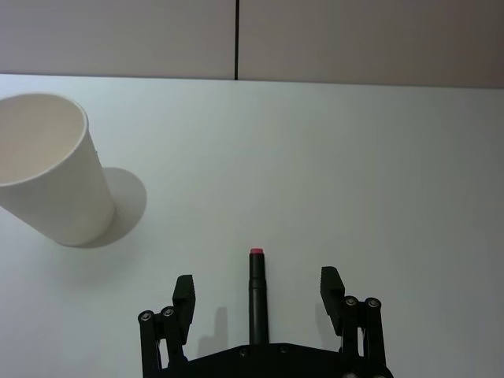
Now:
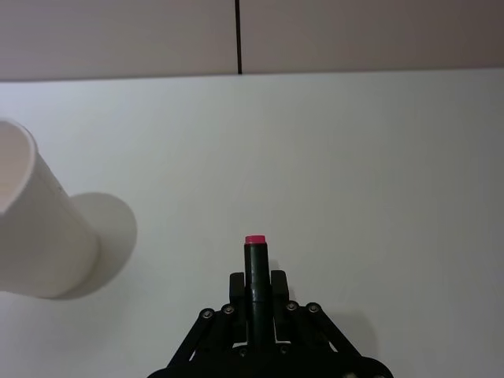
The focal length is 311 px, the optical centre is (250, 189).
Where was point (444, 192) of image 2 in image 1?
[392, 210]
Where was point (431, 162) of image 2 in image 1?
[384, 188]
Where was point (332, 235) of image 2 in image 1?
[307, 235]
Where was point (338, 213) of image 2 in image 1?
[312, 219]
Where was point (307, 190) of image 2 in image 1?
[290, 202]
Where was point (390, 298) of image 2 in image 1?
[348, 281]
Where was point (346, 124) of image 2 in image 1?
[322, 157]
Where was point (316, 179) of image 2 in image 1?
[297, 194]
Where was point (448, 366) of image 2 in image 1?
[387, 331]
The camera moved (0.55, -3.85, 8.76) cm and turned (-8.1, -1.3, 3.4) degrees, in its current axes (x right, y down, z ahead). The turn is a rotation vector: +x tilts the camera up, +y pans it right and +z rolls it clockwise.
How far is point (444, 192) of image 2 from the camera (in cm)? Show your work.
Same point in image 1: (392, 210)
Lens distortion: small
Corrected for the turn = (392, 210) rotated by (8.1, 1.3, -3.4) degrees = (401, 157)
Parallax in x = 401 - 444 = -43 px
Pixels from centre = 401 - 250 = 151 px
Depth = (focal length × move right - pixels from centre × move ahead) / parallax = (311 × 0.55 - 151 × 8.76) / (-43) = (171.05 - 1322.76) / (-43) = -1151.71 / (-43) = 26.8 cm
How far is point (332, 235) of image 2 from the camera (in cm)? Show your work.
Same point in image 1: (307, 235)
Lens distortion: small
Corrected for the turn = (307, 235) rotated by (8.1, 1.3, -3.4) degrees = (315, 187)
Parallax in y = 187 - 235 = -48 px
Pixels from centre = 187 - 189 = -2 px
Depth = (focal length × move down - pixels from centre × move ahead) / parallax = (311 × (-3.85) - (-2) × 8.76) / (-48) = (-1197.35 - (-17.52)) / (-48) = -1179.83 / (-48) = 24.6 cm
